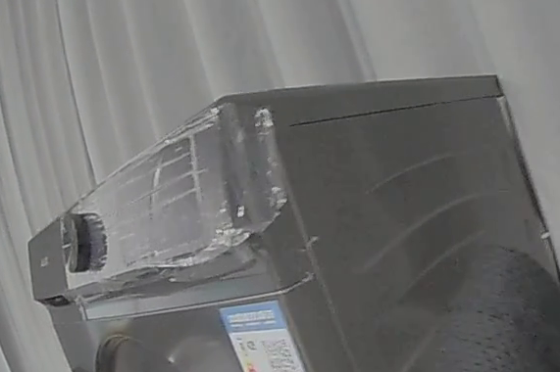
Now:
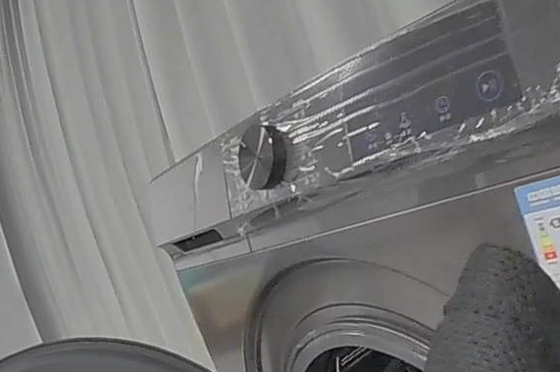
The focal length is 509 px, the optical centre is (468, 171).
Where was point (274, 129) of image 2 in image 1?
[82, 220]
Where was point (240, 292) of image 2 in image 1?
[88, 352]
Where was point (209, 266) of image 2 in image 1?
[66, 326]
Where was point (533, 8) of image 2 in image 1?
[212, 149]
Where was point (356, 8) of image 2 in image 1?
[248, 63]
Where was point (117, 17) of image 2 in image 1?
[52, 51]
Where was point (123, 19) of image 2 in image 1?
[57, 54]
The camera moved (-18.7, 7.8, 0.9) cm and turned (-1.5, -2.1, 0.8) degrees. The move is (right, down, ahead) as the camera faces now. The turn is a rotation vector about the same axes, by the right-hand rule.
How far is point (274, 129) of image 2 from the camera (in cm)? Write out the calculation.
Match in image 1: (82, 220)
Lens distortion: too large to triangulate
Depth by eye ≈ 42.7 cm
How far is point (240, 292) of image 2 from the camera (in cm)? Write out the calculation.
Match in image 1: (88, 352)
Lens distortion: too large to triangulate
Depth by eye ≈ 52.4 cm
